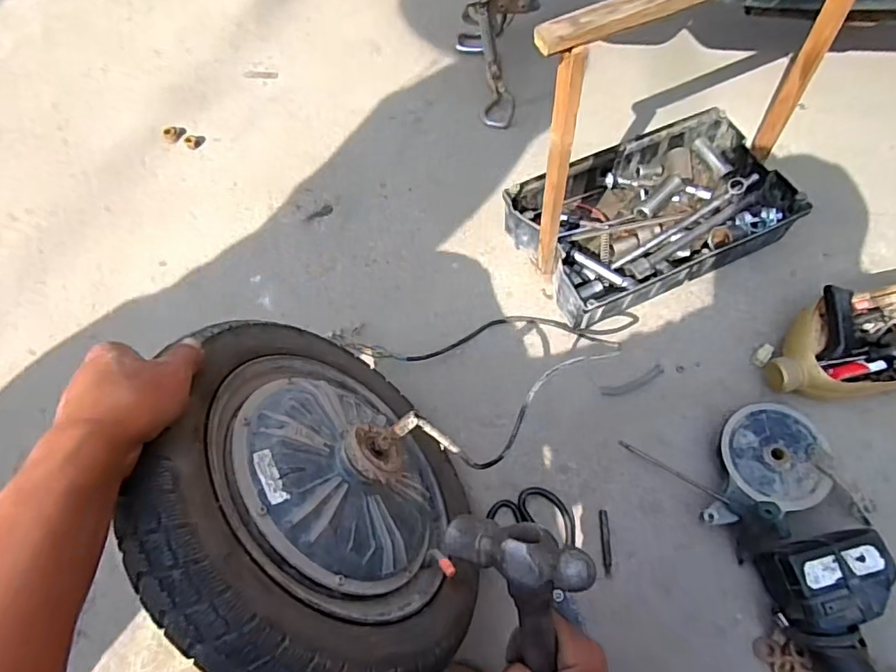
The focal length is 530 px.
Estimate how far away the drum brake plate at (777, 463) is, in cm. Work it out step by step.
Opposite edges: (702, 511), (873, 510)
Physical size ≈ 20.2 cm
Size in pixels = √((873 - 702)² + (511 - 510)²) = 171 px
Distance from the camera = focal length × physical size / size in pixels = 530 × 20.2 / 171 = 62.6 cm
